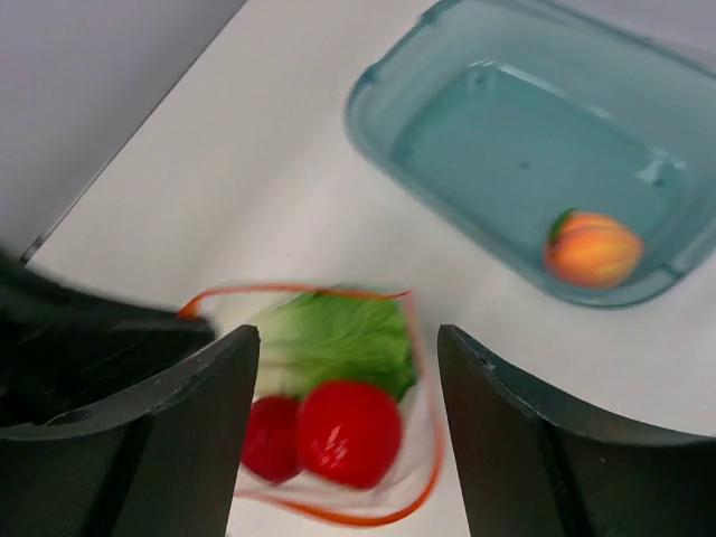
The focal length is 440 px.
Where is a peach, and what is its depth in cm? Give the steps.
Position in the image: (593, 250)
Endpoints: (586, 288), (601, 214)
Apparent size = sqrt((601 - 586)^2 + (288 - 214)^2) = 76 px
True size: about 6.8 cm
Distance from the camera = focal length * true size / apparent size = 440 * 6.8 / 76 = 39.4 cm
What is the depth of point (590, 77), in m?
0.464
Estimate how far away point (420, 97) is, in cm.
53.0
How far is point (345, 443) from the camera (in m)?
0.297
